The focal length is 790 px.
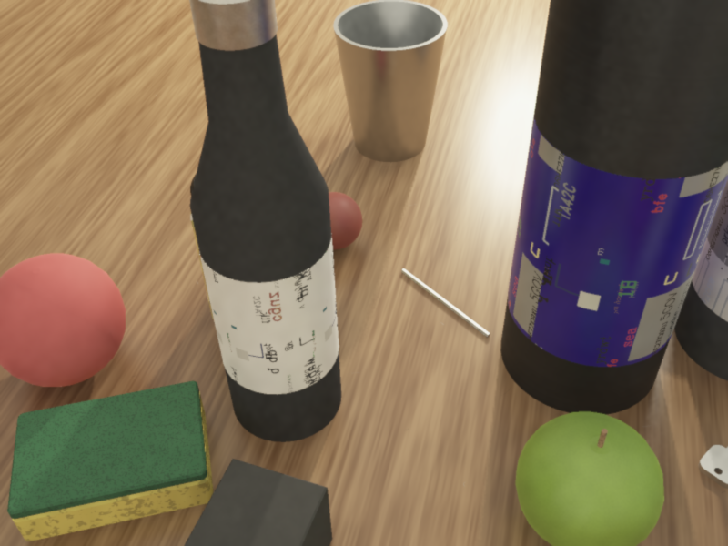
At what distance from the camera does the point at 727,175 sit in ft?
1.099

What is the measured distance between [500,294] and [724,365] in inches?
5.23

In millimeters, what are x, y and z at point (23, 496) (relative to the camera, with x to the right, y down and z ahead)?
(-156, 102, 361)

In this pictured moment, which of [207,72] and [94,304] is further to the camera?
[94,304]

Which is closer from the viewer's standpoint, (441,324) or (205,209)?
(205,209)

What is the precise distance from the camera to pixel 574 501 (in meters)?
0.328

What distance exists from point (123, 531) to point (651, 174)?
0.289m

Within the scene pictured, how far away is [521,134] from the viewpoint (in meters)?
0.622

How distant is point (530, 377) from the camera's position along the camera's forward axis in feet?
1.389

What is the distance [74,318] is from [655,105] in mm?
291

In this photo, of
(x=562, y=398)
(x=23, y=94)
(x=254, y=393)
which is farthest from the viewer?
(x=23, y=94)

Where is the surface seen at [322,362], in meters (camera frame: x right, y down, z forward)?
(-0.020, 0.044, 0.386)

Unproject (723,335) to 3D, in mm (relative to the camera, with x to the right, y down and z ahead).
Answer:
(192, 33, 421)

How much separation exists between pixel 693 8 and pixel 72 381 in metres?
0.342

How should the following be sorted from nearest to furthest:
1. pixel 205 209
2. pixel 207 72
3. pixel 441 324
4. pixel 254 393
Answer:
pixel 207 72, pixel 205 209, pixel 254 393, pixel 441 324

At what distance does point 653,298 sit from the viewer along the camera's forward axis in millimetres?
364

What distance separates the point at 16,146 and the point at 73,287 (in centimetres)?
27.4

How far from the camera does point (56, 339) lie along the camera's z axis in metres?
0.398

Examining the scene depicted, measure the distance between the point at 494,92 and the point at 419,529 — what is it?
0.413 metres

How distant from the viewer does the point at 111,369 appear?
0.452 meters

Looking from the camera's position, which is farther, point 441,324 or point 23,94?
point 23,94

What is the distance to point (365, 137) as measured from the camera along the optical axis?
0.588 metres

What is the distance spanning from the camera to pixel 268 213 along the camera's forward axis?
31.5cm
